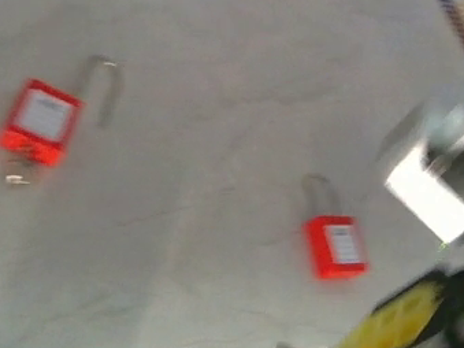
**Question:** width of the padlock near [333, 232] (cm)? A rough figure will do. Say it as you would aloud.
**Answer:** Four centimetres.

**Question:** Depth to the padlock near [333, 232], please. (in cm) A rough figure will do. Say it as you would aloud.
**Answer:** Forty-two centimetres.

